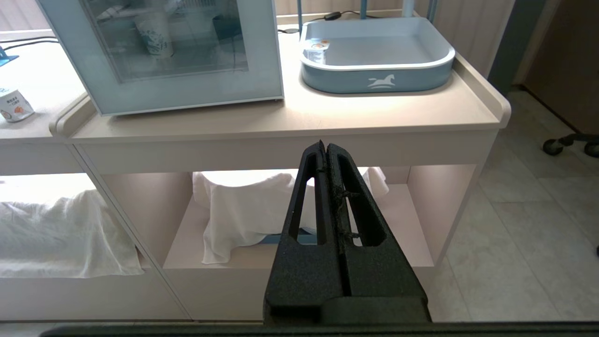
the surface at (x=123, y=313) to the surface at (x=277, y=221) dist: 0.756 metres
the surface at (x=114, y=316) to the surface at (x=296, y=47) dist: 1.173 metres
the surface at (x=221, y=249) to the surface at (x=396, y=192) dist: 0.625 metres
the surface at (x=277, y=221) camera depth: 0.874 metres
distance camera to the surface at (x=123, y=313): 1.127 metres
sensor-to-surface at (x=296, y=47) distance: 0.852 metres
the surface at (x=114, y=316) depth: 1.142 metres
